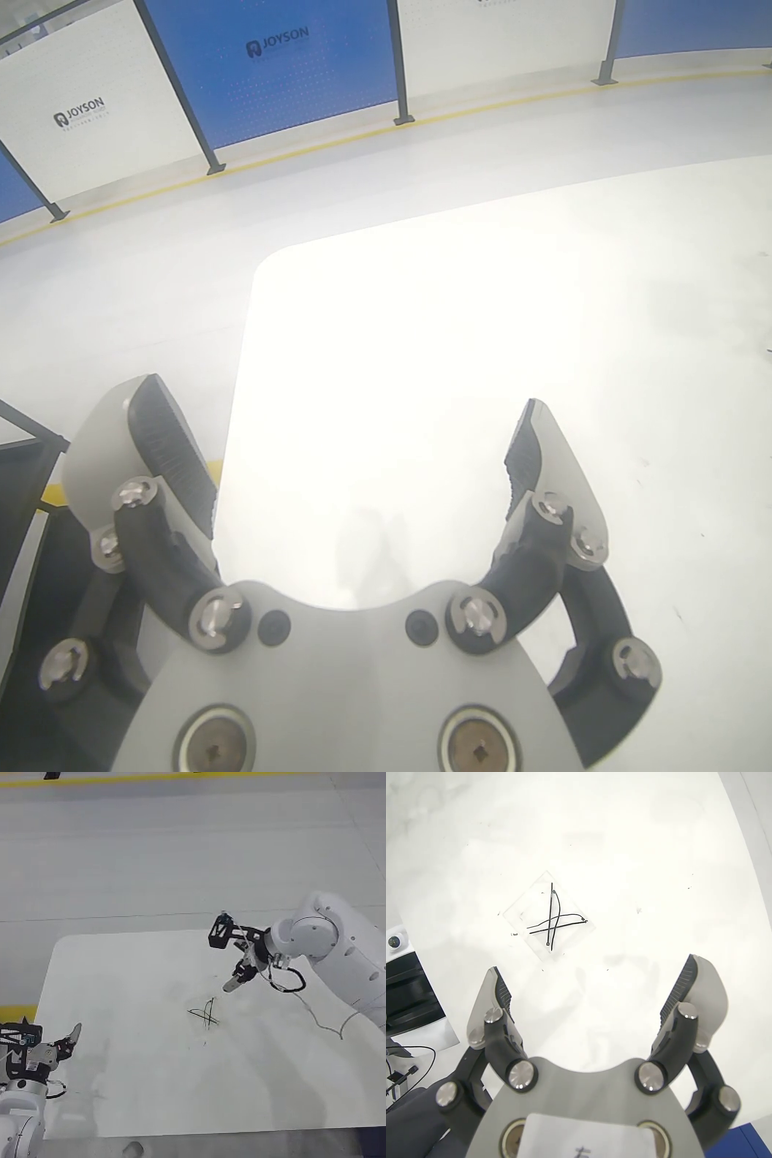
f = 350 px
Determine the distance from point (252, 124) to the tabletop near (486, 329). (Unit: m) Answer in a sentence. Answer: It's about 3.013 meters.
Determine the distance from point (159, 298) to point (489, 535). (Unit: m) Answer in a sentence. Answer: It's about 1.996 meters.
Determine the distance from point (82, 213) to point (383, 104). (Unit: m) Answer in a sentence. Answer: It's about 2.607 meters.
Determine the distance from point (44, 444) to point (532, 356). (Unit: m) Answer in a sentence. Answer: It's about 0.926 meters.
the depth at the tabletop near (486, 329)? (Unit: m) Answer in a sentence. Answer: The depth is 0.327 meters.
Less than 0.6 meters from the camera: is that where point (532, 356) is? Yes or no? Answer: yes
